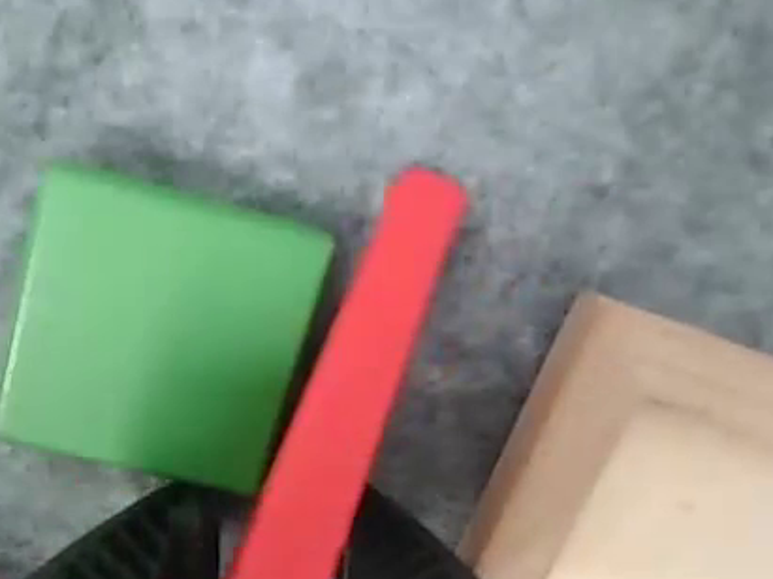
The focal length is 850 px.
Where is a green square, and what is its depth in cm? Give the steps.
Location: (170, 301)
Edge pixels: (20, 297), (295, 360)
Span in the image = √((295 − 20)² + (360 − 297)²) = 282 px
Physical span ≈ 3.3 cm
Depth = focal length × physical span ÷ span in the image = 850 × 3.3 ÷ 282 = 9.9 cm
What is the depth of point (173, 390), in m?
0.101
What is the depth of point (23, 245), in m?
0.108
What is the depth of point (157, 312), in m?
0.098
